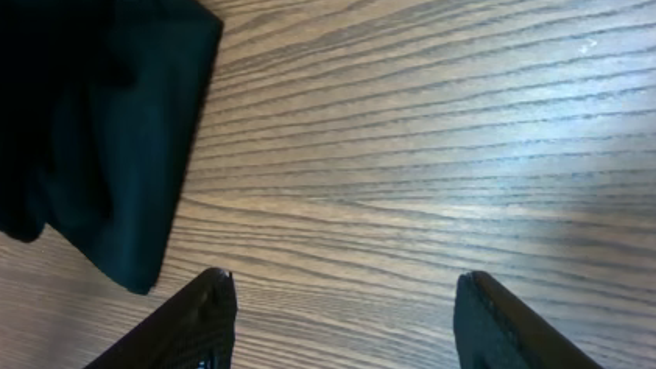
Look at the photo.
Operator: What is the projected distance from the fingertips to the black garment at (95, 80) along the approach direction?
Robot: 28.4 centimetres
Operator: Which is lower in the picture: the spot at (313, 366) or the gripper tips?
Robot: the spot at (313, 366)
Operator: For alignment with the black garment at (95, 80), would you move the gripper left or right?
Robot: left
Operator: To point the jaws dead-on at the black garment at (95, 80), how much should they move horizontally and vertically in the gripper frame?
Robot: left by 18.9 centimetres, down by 6.6 centimetres
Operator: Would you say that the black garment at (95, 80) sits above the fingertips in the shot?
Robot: yes
